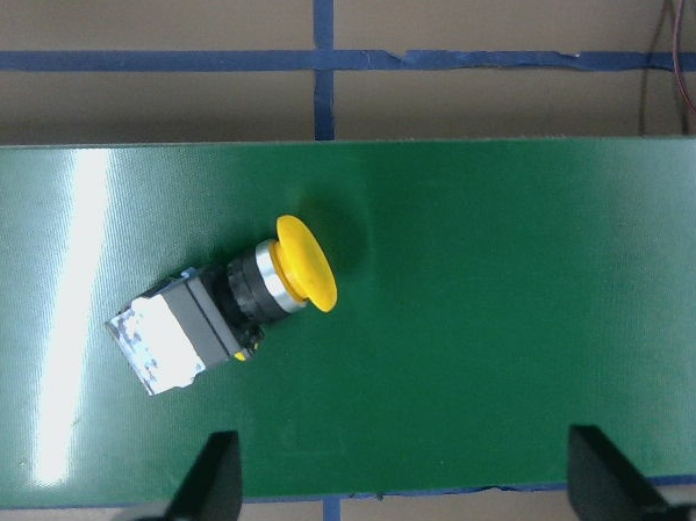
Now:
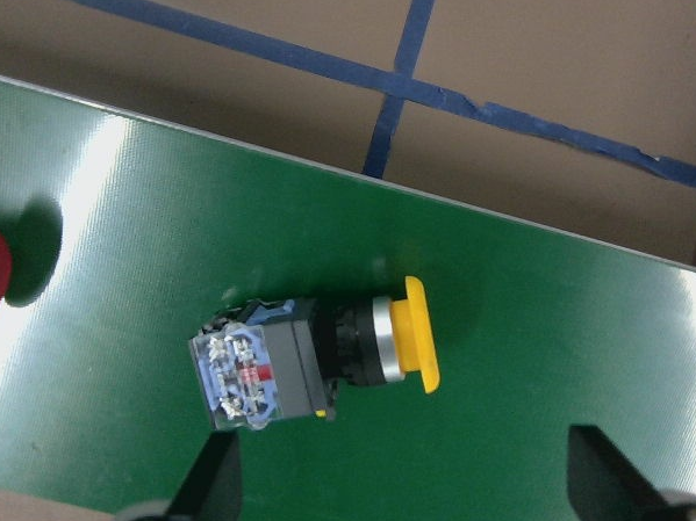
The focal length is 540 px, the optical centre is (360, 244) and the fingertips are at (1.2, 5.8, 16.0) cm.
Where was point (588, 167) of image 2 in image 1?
[516, 81]
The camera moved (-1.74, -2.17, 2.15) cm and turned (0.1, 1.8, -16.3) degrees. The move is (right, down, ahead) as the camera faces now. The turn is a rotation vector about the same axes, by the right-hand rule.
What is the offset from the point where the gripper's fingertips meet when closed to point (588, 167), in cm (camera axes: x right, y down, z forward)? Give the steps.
In image 1: (516, 81)
Lens distortion: small
Corrected for the turn = (516, 81) rotated by (-0.1, -1.8, 16.3) degrees = (537, 131)
Parallax in x = 537 − 588 = -51 px
Pixels from centre = 537 − 360 = 177 px
Depth = (focal length × move right − pixels from centre × move ahead) / parallax = (540 × (-1.74) − 177 × 2.15) / (-51) = (-939.6 − 380.55) / (-51) = -1320.15 / (-51) = 25.9 cm
Right of the camera = (x − centre x) × depth / focal length = (588 − 360) × 25.9 / 540 = 10.9 cm
Down from the camera = (y − centre y) × depth / focal length = (167 − 244) × 25.9 / 540 = -3.7 cm
Offset = (right, down, depth) − fingertips = (10.9, -3.7, 25.9) − (1.2, 5.8, 16.0) = (9.7, -9.5, 9.9) cm
If I closed now, would that point be between the fingertips? no
